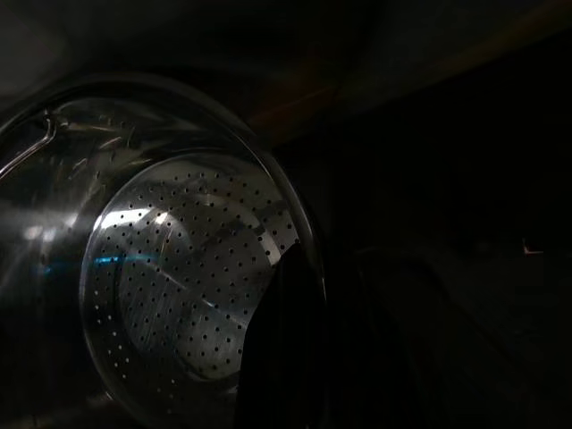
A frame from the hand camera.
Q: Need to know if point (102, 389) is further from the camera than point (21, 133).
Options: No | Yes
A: Yes
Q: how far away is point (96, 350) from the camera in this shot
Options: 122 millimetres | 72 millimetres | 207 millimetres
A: 207 millimetres
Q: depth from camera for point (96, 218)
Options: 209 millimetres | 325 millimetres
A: 209 millimetres
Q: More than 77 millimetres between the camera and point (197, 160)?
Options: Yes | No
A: Yes
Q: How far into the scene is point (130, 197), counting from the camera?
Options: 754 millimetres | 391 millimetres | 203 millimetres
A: 203 millimetres
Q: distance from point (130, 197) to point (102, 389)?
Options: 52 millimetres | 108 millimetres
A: 108 millimetres
